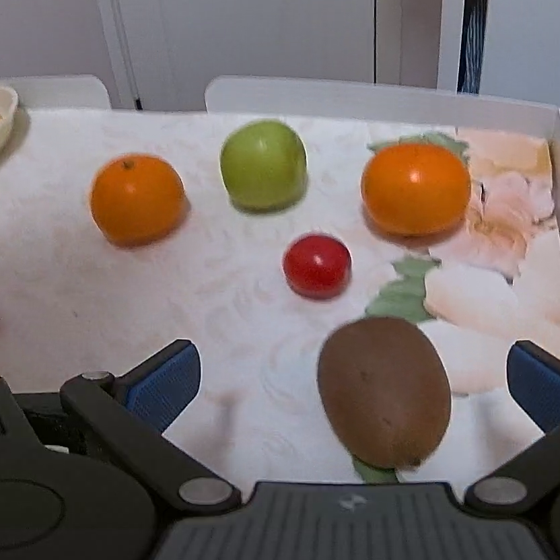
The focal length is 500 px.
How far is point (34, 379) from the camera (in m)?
0.209
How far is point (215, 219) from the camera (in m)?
0.305
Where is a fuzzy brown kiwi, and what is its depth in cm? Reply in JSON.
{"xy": [383, 399], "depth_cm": 17.4}
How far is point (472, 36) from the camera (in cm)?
39.2
